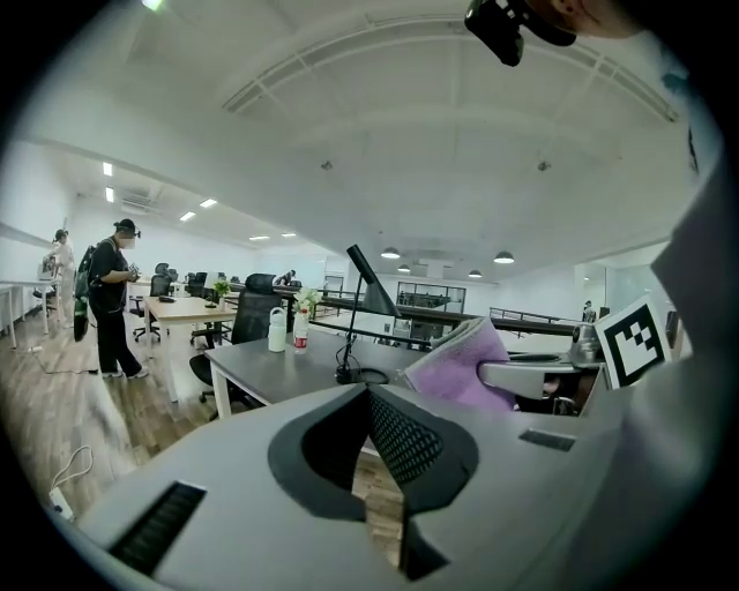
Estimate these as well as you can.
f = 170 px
Question: What margin of depth does point 520,215 have over point 397,313, in meters?
Answer: My estimate is 2.39m.

Question: what is distance of point 311,187 to the camera
Measure in meters.
Answer: I'd estimate 3.06m.

Question: Compute the depth of point 371,346 in camera coordinates. Measure in meters.
Answer: The depth is 1.10m.

Question: Now determine: point 499,361 or point 276,223, which is farther from the camera?
Answer: The more distant is point 276,223.

